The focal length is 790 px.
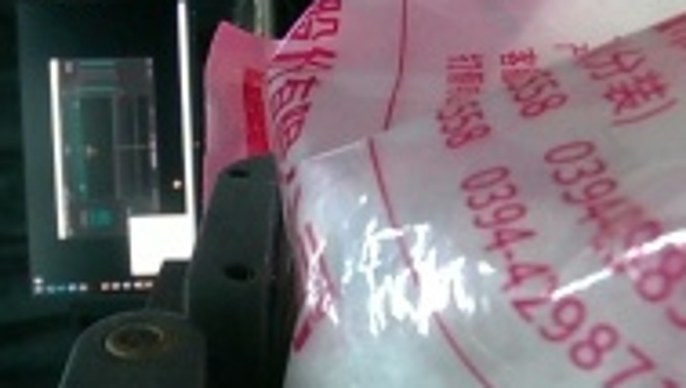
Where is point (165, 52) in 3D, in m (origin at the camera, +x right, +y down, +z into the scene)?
(-0.461, -0.365, 2.042)

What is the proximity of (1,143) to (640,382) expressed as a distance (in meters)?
2.591

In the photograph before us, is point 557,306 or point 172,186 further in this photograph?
point 172,186

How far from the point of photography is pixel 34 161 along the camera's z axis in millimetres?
2033

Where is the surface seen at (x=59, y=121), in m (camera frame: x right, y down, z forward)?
(-0.733, -0.187, 2.029)

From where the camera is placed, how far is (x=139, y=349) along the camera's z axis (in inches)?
3.08

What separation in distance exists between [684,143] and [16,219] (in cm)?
258.7

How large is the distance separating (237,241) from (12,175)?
2.534 m

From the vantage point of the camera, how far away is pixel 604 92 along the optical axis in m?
0.073

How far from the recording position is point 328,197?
0.079m

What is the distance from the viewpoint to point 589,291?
0.204 ft

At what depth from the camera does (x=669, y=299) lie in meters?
0.060

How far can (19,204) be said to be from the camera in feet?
7.963

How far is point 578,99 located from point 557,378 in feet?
0.087

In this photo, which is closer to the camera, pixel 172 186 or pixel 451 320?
pixel 451 320

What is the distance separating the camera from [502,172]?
0.071m

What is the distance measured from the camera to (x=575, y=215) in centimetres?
6.5

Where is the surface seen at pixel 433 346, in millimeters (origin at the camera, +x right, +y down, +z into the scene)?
(8, 13, 69)

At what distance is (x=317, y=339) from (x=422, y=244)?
0.60 inches
